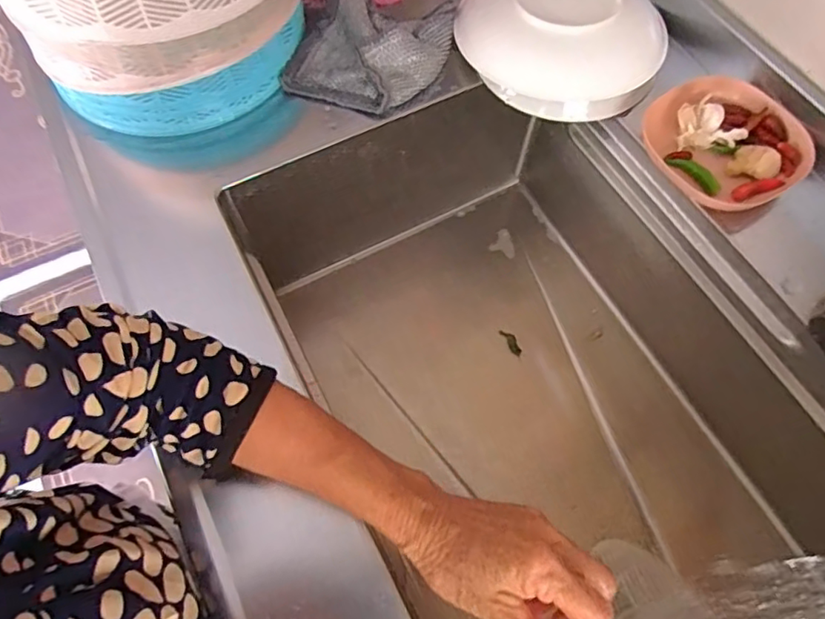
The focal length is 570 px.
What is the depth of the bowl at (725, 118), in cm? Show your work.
Opposite edges: (677, 85), (775, 199)
Real span: about 13.2 cm
Span in the image = sqrt((775 - 677)^2 + (199 - 85)^2) = 150 px
Distance from the camera = focal length * real span / span in the image = 570 * 13.2 / 150 = 50.2 cm
